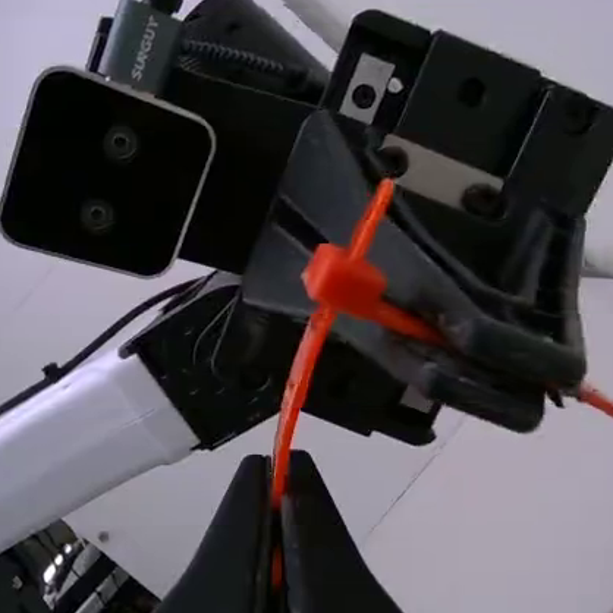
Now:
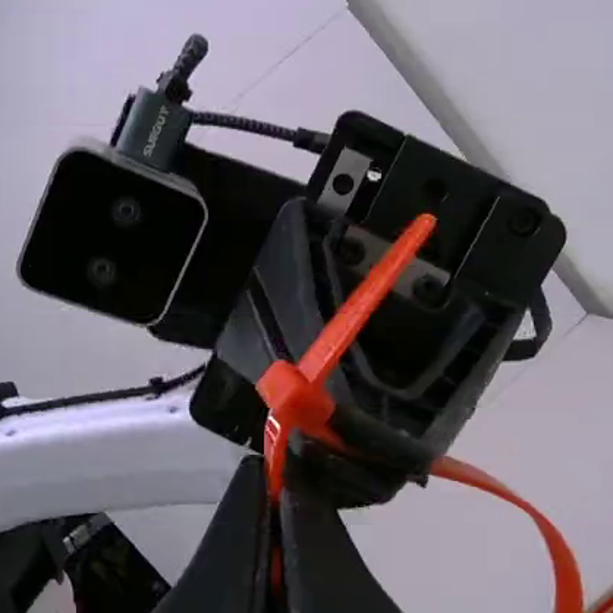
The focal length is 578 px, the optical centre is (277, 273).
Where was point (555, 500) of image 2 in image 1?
[581, 478]
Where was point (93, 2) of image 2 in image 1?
[25, 41]
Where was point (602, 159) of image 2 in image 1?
hidden
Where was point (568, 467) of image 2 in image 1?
[588, 440]
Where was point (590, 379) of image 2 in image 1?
[596, 344]
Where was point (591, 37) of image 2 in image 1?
out of view
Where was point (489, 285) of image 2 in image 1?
moved
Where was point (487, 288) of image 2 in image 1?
moved
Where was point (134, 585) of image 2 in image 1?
out of view
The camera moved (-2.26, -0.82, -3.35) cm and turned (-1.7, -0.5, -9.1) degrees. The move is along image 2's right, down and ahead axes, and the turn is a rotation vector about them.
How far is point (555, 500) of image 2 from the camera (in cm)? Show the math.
Match in image 1: (581, 478)
Lens distortion: small
Without the rotation = (581, 478) rotated by (1.7, 0.5, 9.1) degrees = (549, 505)
Disparity in x = 549 - 555 = -6 px, too small to triangulate
Depth ~ 63.3 cm
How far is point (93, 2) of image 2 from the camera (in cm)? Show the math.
Match in image 1: (25, 41)
Lens distortion: small
Without the rotation = (25, 41) rotated by (1.7, 0.5, 9.1) degrees = (69, -15)
Disparity in x = 69 - 93 = -24 px
Pixels from centre = 69 - 277 = -208 px
Depth = (focal length * move right - pixels from centre * move ahead) / disparity = (578 * (-2.26) - (-208) * (-3.35)) / (-24) = (-1306.28 - 696.8) / (-24) = -2003.08 / (-24) = 83.5 cm
